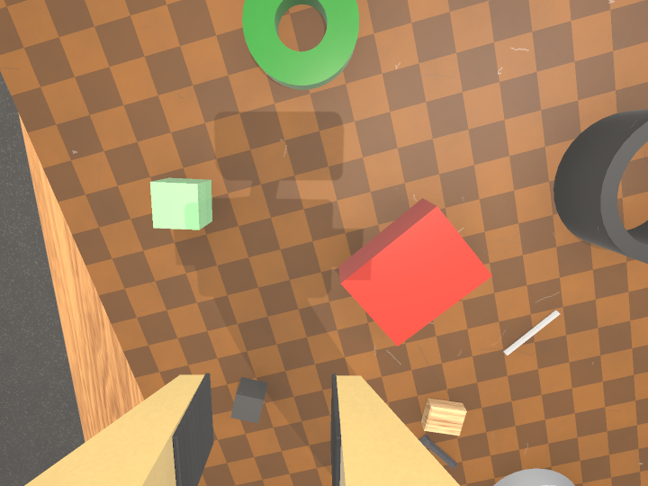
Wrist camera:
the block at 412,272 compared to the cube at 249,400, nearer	the block
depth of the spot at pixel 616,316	29.8cm
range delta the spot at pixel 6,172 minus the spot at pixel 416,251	87.3cm
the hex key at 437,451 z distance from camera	32.3cm
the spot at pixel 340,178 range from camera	27.2cm
